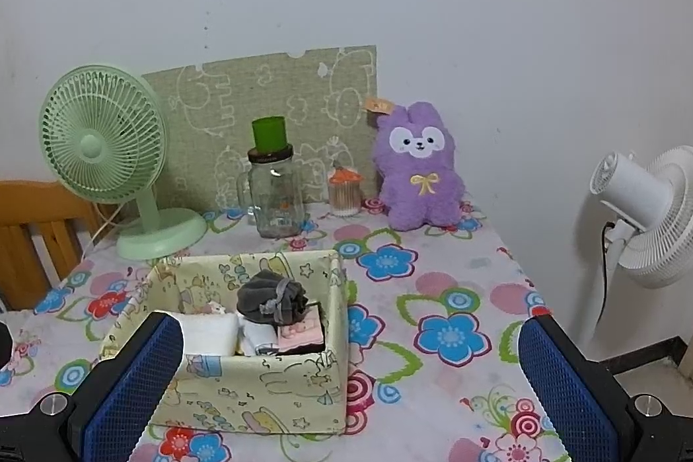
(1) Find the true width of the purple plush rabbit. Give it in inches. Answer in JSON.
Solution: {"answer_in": 5.0}
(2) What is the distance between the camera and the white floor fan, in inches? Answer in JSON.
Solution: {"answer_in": 23.2}
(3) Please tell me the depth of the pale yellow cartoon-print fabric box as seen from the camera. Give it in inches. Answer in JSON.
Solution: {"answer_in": 10.8}
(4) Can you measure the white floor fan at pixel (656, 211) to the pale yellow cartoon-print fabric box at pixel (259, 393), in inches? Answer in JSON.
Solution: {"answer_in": 28.0}
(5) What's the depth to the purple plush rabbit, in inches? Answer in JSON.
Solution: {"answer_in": 24.6}
